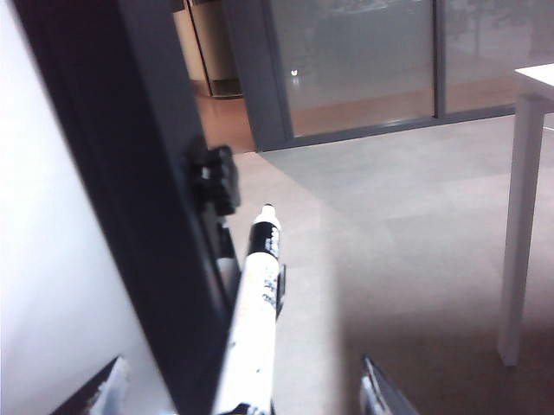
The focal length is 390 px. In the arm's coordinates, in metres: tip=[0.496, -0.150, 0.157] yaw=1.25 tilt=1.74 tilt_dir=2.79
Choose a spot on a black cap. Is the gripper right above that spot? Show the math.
Black cap: at (265, 239)
Going straight down, the gripper lands at: (257, 404)
Error right in the image ≈ 0.000 m
Error up in the image ≈ 0.077 m
Image right, in the arm's axes = (cos(yaw), sin(yaw)) = (cos(1.25), sin(1.25)) = (0.315, 0.949)
Image up, in the arm's axes = (-sin(yaw), cos(yaw)) = (-0.949, 0.315)
Move = error right × image right + error up × image up = 0.000 × (0.315, 0.949) + 0.077 × (-0.949, 0.315) = (-0.073, 0.024) m
Target = tip + move = (0.496, -0.150) + (-0.073, 0.024) = (0.423, -0.126) m
Distance to move = √((-0.073)² + 0.024²) = 0.077 m
Lined up (within 0.02 m)? 0.077 ≥ 0.02, so no
